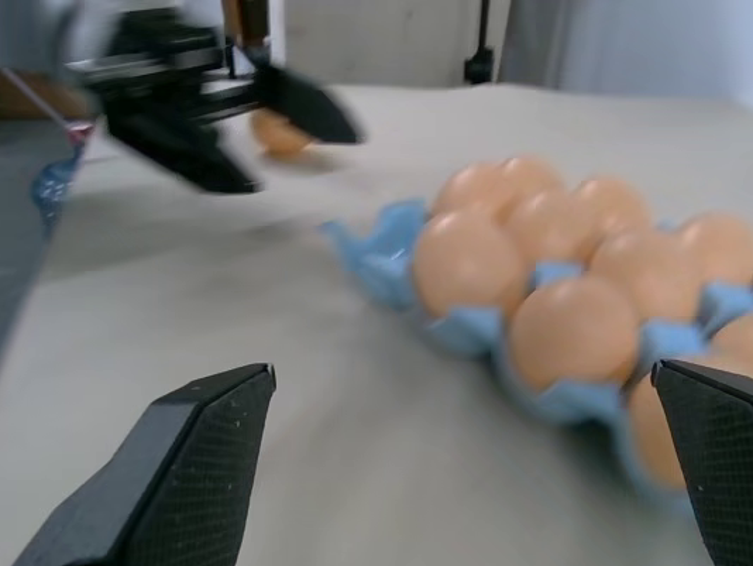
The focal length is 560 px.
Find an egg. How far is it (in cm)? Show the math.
Position in the image: (573, 330)
Edge pixels: (508, 339), (636, 326)
Apparent size = sqrt((636 - 508)**2 + (339 - 326)**2) = 129 px
Real size ~ 4.0 cm
Distance = focal length * real size / apparent size = 560 * 4.0 / 129 = 17.4 cm
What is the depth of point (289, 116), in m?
0.307
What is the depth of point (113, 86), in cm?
23.7
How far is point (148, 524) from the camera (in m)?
0.058
